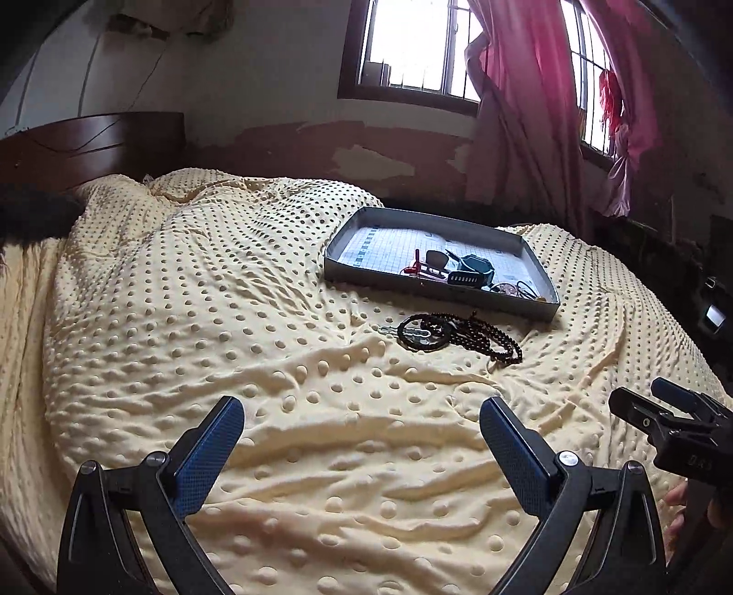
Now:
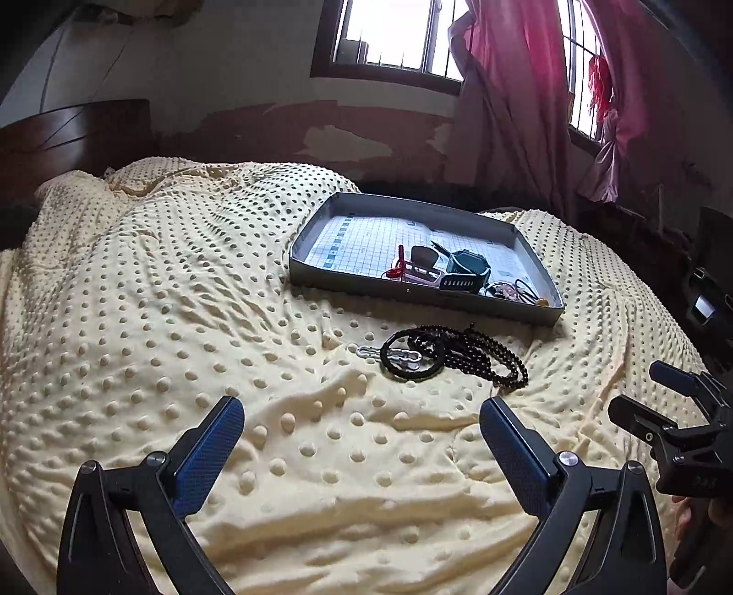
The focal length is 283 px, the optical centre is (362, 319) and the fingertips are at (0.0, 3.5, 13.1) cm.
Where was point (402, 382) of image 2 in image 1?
[414, 351]
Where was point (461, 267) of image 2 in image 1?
[467, 267]
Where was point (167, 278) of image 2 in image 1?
[221, 267]
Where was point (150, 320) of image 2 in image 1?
[210, 294]
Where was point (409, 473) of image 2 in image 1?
[415, 409]
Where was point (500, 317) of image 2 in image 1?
[502, 311]
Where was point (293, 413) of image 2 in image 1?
[327, 361]
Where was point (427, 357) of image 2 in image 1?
[436, 336]
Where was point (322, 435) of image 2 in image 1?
[349, 379]
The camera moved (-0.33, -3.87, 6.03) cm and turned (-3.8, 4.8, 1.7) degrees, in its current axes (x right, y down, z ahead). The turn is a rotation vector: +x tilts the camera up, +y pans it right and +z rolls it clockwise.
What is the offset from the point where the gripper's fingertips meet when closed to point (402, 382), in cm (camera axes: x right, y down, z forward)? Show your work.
Same point in image 1: (414, 351)
Lens distortion: small
Corrected for the turn = (414, 351) rotated by (3.8, -4.8, -1.7) degrees = (390, 331)
Shift in y = 331 - 382 = -51 px
Pixels from centre = 331 - 319 = 12 px
Depth = (focal length * move down - pixels from centre * move ahead) / shift = (283 * (-3.87) - 12 * 6.03) / (-51) = (-1095.21 - 72.36) / (-51) = -1167.57 / (-51) = 22.9 cm
Right of the camera ~ 3.4 cm
Down from the camera ~ 5.3 cm
From the fingertips = (right, down, depth) - fingertips = (3.4, 5.3, 22.9) - (0.0, 3.5, 13.1) = (3.4, 1.8, 9.8) cm
Between the fingers? no
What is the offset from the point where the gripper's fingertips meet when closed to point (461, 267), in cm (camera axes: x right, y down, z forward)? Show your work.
Same point in image 1: (467, 267)
Lens distortion: too large to triangulate
Estimated depth ~ 30.7 cm
Right of the camera ~ 11.3 cm
Down from the camera ~ -6.0 cm
From the fingertips = (right, down, depth) - fingertips = (11.3, -6.0, 30.7) - (0.0, 3.5, 13.1) = (11.3, -9.5, 17.6) cm
Between the fingers? no
